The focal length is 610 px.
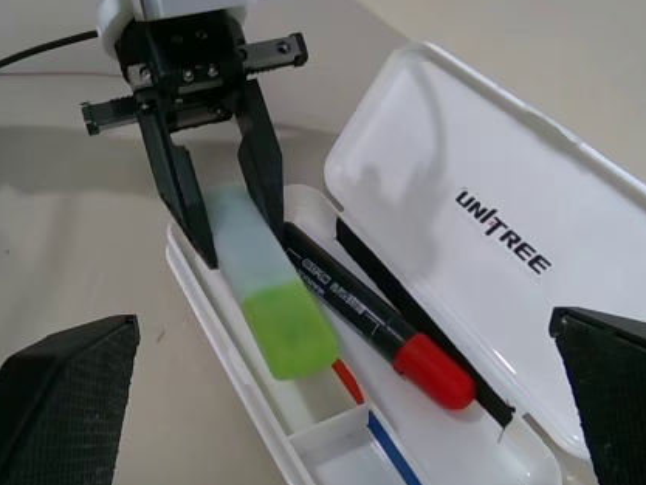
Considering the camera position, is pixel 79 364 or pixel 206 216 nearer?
pixel 79 364

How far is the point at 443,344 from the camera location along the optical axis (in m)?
0.275

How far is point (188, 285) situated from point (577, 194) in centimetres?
17.7

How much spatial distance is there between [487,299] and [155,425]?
0.157 meters

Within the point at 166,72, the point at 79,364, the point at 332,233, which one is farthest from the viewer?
the point at 332,233

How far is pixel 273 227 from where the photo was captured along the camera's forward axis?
10.48 inches

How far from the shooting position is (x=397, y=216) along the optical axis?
0.323 m

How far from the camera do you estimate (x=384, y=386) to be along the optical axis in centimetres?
25.5

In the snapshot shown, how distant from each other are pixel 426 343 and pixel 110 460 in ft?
0.616

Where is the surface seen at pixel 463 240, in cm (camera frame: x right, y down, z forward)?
(6.7, 0.0, 29.6)

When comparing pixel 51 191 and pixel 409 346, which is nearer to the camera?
pixel 409 346

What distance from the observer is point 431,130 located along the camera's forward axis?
0.314m

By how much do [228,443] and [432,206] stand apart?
0.502 ft

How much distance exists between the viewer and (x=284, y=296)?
234mm

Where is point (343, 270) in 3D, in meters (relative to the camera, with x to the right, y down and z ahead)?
(0.009, 0.013, 0.286)

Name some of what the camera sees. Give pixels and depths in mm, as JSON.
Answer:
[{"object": "green marker", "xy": [261, 293], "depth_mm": 235}, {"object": "red marker", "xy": [372, 313], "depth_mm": 267}]

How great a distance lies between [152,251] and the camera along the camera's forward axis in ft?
1.030

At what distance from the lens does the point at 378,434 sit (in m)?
0.235
